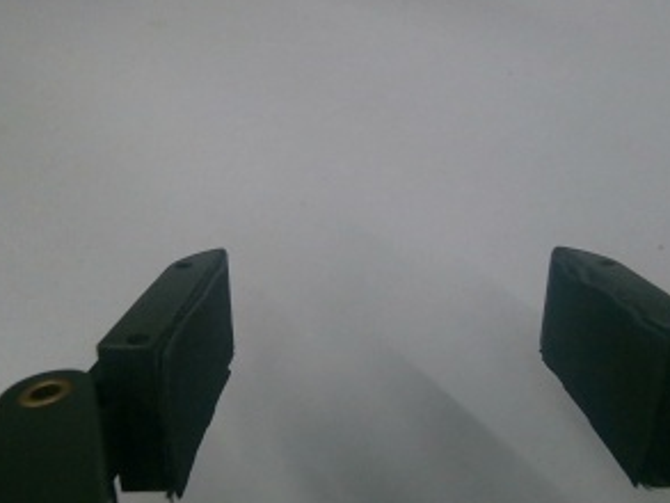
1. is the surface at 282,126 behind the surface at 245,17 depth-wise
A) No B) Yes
A
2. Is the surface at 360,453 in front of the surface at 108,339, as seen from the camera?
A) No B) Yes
A
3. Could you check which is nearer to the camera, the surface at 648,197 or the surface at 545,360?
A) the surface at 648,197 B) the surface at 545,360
B
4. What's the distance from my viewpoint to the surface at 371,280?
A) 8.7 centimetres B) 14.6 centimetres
B
